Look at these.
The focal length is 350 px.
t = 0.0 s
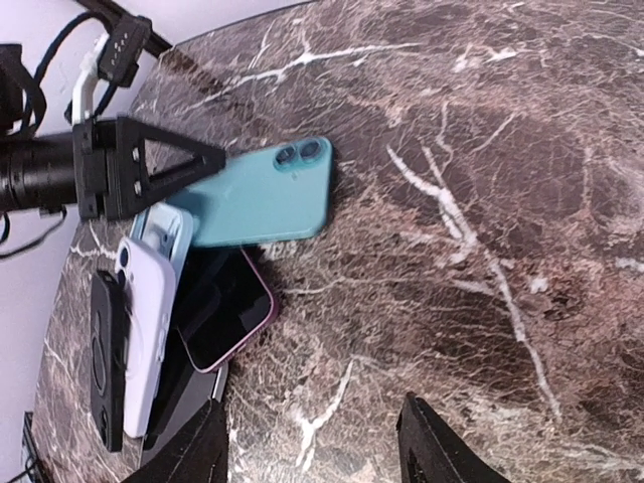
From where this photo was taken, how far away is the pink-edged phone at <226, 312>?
roughly 208 mm

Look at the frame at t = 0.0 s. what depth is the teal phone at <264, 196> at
roughly 216 mm

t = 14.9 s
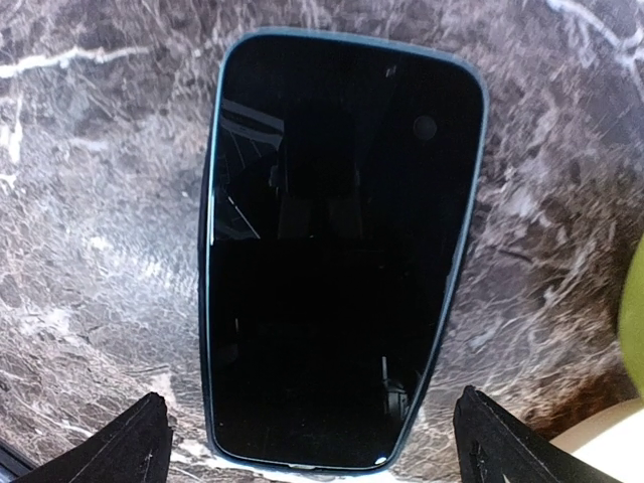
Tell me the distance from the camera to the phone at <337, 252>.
roughly 95 mm

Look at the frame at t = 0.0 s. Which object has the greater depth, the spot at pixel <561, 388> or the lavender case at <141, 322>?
the lavender case at <141, 322>

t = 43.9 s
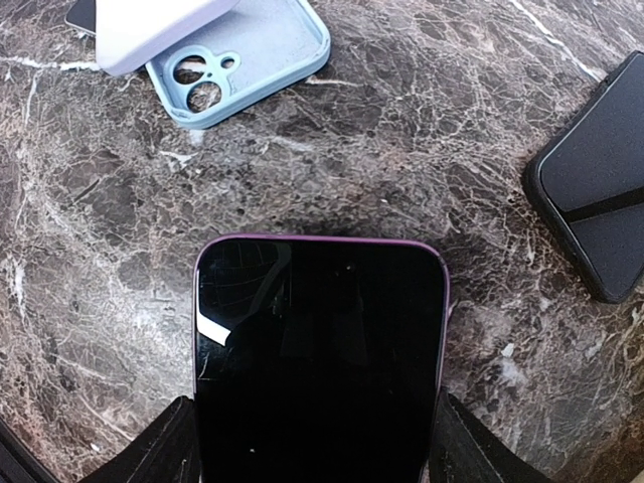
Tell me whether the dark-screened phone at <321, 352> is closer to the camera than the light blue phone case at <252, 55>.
yes

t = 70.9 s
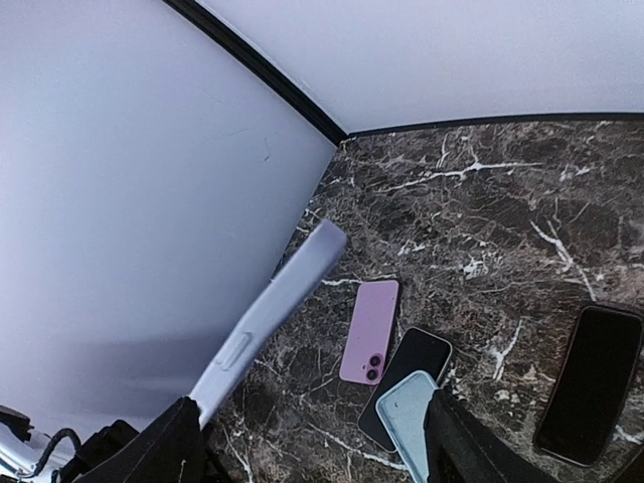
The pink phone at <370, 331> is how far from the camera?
roughly 449 mm

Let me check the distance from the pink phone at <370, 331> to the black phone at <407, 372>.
roughly 86 mm

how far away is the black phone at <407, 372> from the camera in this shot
roughly 377 mm

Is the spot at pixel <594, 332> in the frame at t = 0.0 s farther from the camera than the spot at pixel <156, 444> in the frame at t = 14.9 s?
yes

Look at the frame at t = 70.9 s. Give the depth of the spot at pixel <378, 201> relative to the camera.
roughly 574 mm

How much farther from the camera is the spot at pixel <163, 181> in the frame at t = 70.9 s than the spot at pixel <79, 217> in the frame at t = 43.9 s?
459 mm

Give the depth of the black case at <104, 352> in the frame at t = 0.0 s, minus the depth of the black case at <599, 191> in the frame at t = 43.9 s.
107 mm

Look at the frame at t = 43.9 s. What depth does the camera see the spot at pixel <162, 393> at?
roughly 121 mm

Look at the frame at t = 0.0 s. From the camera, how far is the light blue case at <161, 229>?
roughly 233 mm

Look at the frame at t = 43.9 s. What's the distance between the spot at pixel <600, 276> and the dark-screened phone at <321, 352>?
roughly 117 mm

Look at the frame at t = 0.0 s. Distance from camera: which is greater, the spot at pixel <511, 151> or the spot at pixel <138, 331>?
the spot at pixel <138, 331>

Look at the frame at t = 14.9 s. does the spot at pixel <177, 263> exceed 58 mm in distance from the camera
yes

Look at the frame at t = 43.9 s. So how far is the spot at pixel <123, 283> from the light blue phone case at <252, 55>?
roughly 111 mm

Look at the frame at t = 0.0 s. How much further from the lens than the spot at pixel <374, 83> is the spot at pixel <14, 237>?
roughly 182 mm

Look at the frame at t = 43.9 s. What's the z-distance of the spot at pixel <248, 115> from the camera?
roughly 135 mm

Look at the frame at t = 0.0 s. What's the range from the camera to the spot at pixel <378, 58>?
roughly 221 mm

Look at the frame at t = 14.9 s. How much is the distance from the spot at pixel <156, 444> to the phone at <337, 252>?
roughly 79 mm

